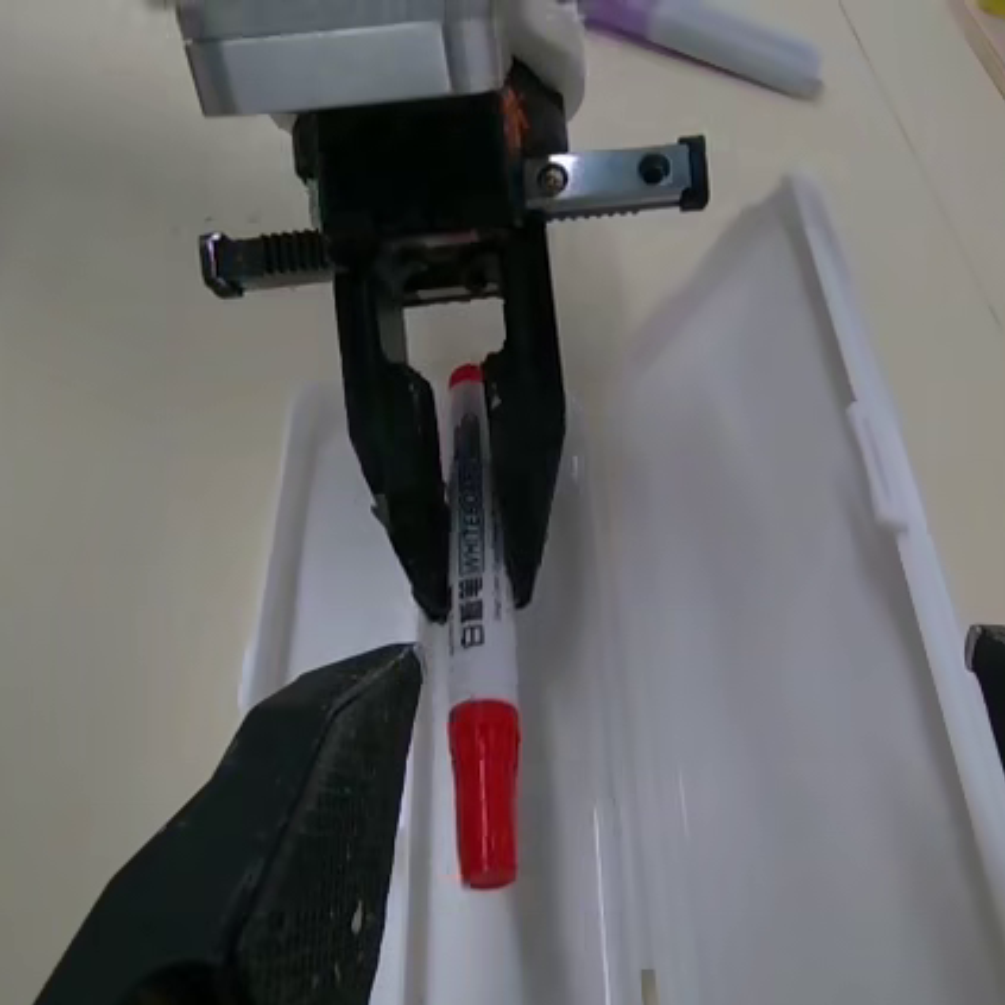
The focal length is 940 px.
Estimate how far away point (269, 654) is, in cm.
22.9
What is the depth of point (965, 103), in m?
0.45
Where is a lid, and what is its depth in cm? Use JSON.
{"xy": [768, 813], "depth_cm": 18.2}
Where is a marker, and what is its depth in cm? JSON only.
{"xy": [483, 623], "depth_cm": 18.4}
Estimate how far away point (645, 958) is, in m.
0.20
